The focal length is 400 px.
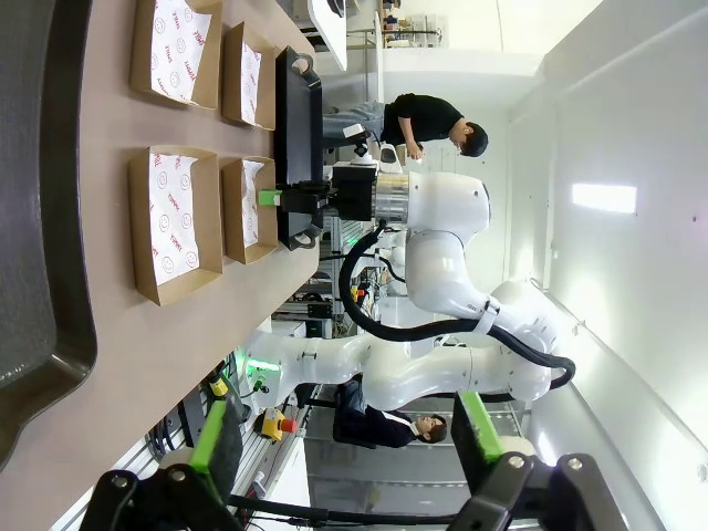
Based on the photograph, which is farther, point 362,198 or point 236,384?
point 236,384

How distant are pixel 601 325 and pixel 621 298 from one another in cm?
32.4

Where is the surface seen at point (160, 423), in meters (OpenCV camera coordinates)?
(-0.310, 0.245, 0.562)

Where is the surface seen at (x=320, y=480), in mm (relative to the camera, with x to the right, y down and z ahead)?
(-330, 2066, 3574)

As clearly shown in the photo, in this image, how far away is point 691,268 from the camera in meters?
1.749

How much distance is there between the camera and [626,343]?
236.5 cm

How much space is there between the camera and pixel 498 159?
4.591 metres

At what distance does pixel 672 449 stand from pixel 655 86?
93.97 inches

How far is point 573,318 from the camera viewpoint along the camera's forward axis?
3.165 metres

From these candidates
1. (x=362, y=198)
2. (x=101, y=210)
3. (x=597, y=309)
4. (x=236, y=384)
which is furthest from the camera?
(x=597, y=309)

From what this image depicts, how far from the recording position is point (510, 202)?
4.670 metres

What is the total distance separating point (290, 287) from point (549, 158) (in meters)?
3.964

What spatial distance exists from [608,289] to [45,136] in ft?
10.848

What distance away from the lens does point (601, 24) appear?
8.458 ft

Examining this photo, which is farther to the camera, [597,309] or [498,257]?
[498,257]

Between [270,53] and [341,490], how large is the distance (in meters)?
3.835

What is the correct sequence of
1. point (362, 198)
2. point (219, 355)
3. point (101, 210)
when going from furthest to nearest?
point (362, 198)
point (219, 355)
point (101, 210)

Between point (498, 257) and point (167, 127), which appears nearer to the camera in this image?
point (167, 127)

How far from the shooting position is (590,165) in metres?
3.016

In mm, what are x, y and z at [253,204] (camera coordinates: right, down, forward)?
(-156, -104, 607)

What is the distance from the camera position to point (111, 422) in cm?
28.8

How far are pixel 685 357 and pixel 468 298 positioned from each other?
2135 mm

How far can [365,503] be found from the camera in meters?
3.411
